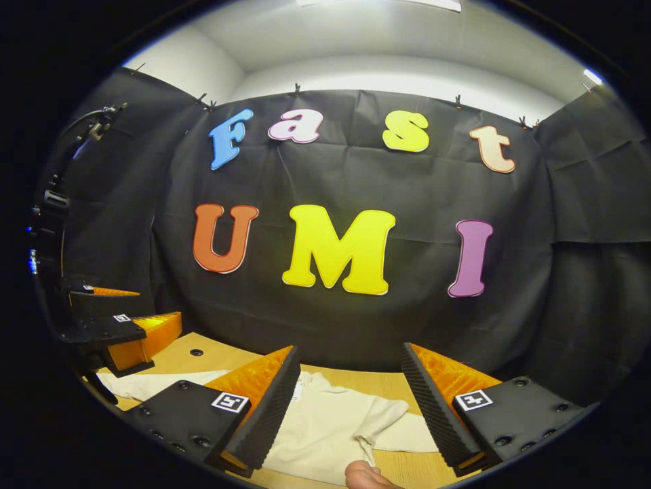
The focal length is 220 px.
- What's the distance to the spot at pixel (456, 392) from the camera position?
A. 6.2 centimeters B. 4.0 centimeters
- A
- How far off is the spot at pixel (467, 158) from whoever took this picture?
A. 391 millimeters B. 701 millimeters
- B
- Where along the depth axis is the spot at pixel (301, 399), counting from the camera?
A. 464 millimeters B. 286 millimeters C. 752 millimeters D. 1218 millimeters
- A
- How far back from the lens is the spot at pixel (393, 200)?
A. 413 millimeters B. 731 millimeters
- B
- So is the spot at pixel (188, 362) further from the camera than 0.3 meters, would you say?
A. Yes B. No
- A
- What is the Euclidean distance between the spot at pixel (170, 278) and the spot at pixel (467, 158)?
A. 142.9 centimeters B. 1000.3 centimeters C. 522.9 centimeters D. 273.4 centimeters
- A
